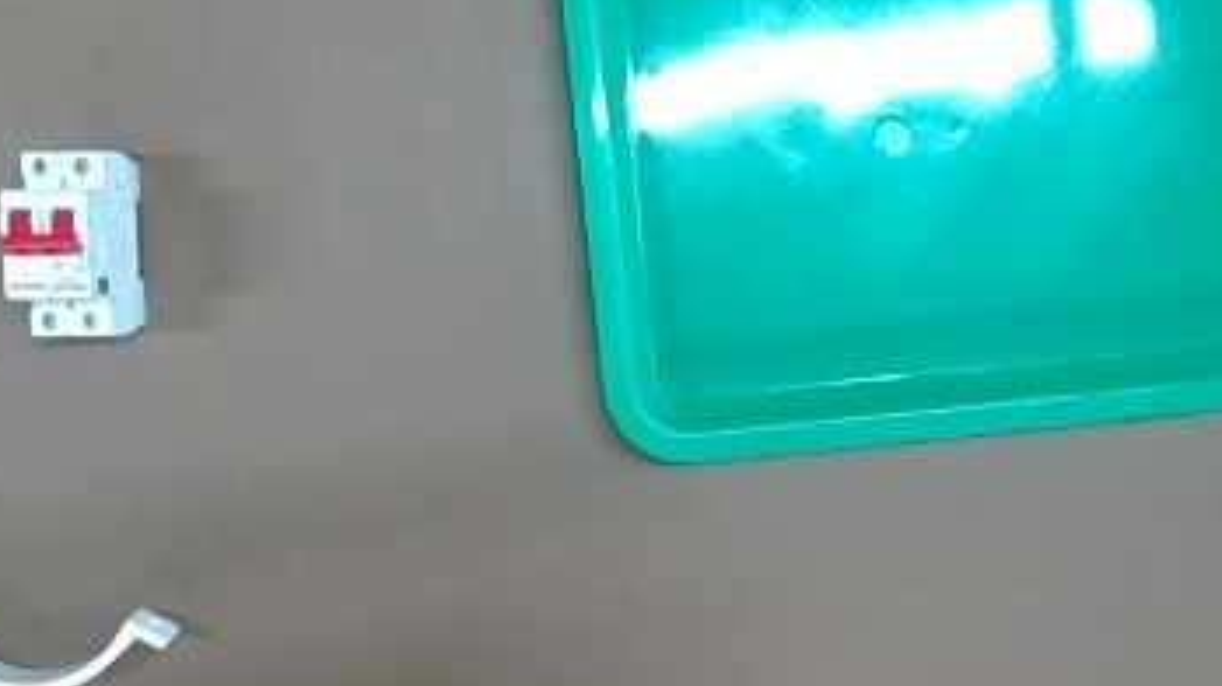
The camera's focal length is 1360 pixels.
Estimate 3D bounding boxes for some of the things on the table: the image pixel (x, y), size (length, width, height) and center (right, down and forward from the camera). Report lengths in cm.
white circuit breaker: [71, 225]; [7.7, 4.3, 6.4]; [-22.5, -4.3, 58.1] cm

